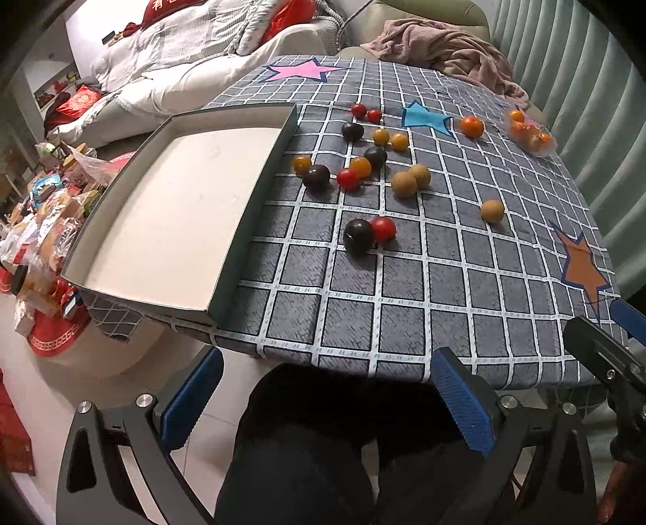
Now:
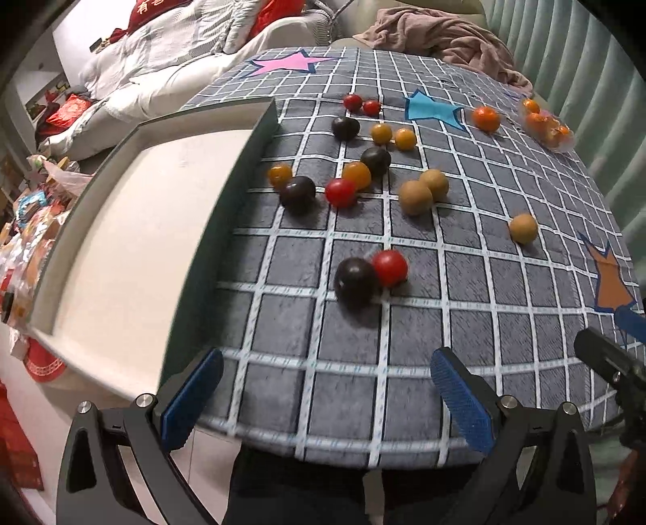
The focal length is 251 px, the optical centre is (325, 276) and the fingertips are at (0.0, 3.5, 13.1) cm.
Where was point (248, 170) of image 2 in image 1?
[278, 160]
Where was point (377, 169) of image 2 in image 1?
[376, 163]
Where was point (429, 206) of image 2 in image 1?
[414, 191]
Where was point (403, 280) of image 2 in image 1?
[393, 238]
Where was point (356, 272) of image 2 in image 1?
[359, 227]
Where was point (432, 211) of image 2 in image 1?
[417, 195]
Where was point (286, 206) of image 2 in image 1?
[307, 186]
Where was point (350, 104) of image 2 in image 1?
[357, 112]
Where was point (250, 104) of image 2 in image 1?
[275, 107]
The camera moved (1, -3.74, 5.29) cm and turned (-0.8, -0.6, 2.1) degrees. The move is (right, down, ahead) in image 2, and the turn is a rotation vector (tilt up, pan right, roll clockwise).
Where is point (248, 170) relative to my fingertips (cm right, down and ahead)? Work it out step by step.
Same point in image 1: (278, 160)
Lens distortion: noticeable, but triangulation still works here
Without the rotation = (278, 160) rotated by (0.8, 0.6, -2.1) degrees = (276, 158)
Shift in x = 276 - 248 = 28 px
Pixels from centre = 276 - 325 = -49 px
Depth = (focal length * move right - pixels from centre * move ahead) / shift = (251 * 1 - (-49) * 5.29) / 28 = (251 - (-259.21)) / 28 = 510.21 / 28 = 18.2 cm
Right of the camera ~ -6.2 cm
Down from the camera ~ -8.5 cm
From the fingertips = (right, down, depth) - fingertips = (-6.2, -8.5, 18.2) - (0.0, 3.5, 13.1) = (-6.2, -12.0, 5.1) cm
If I closed now, would that point be between the fingertips? no
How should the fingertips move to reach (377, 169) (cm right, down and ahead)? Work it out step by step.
Same point in image 1: (376, 163)
Lens distortion: too large to triangulate
Estimated depth ~ 18.1 cm
Right of the camera ~ 4.1 cm
Down from the camera ~ -8.4 cm
From the fingertips = (right, down, depth) - fingertips = (4.1, -8.4, 18.1) - (0.0, 3.5, 13.1) = (4.1, -11.9, 5.0) cm
If I closed now, would that point be between the fingertips? no
